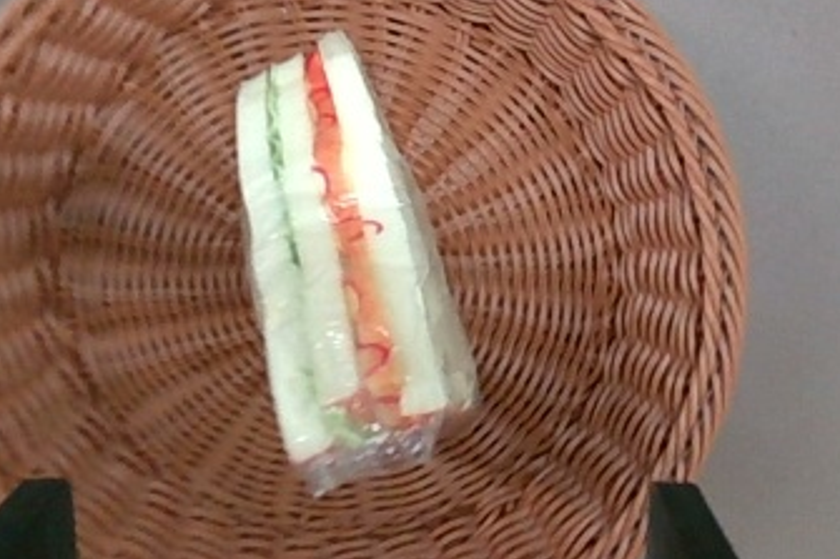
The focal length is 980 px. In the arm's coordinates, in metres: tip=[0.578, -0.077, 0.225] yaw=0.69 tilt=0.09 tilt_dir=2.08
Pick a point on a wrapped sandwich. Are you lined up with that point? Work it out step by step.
Wrapped sandwich: at (342, 266)
Spot straight below the gripper: (389, 338)
Offset right in the picture ≈ -0.014 m
Offset up in the picture ≈ 0.019 m
Picture right, in the arm's axes = (cos(yaw), sin(yaw)) = (cos(0.69), sin(0.69)) = (0.771, 0.637)
Picture up, in the arm's axes = (-sin(yaw), cos(yaw)) = (-0.637, 0.771)
Move = offset right × picture right + offset up × picture up = -0.014 × (0.771, 0.637) + 0.019 × (-0.637, 0.771) = (-0.023, 0.006) m
Target = tip + move = (0.578, -0.077) + (-0.023, 0.006) = (0.555, -0.071) m
Distance to move = √((-0.023)² + 0.006²) = 0.024 m
Lined up (within 0.02 m)? 0.024 ≥ 0.02, so no
